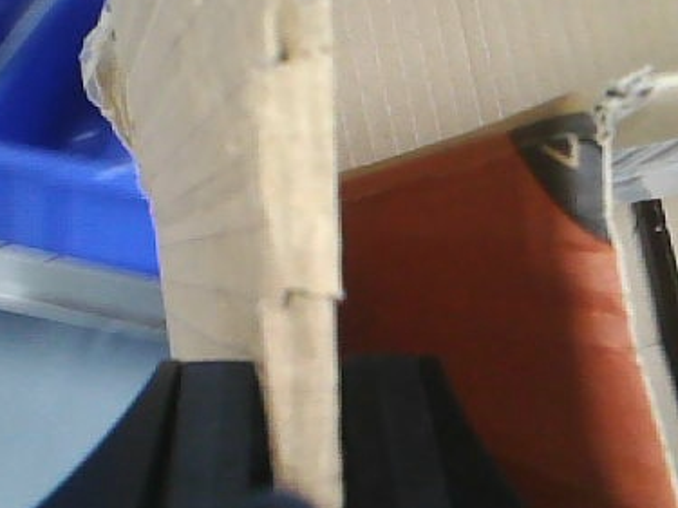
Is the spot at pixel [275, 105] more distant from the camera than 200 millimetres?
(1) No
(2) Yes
(1) No

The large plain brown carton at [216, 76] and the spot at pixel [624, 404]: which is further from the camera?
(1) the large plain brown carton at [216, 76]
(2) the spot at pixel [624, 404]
(2) the spot at pixel [624, 404]

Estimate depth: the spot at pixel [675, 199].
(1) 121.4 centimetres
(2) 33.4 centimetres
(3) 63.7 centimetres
(2) 33.4 centimetres

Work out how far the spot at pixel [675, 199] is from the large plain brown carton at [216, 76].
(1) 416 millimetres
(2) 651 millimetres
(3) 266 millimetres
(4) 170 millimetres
(3) 266 millimetres

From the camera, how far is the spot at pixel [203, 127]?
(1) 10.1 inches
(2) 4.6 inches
(2) 4.6 inches

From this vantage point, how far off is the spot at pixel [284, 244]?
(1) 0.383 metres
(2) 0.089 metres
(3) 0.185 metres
(2) 0.089 metres

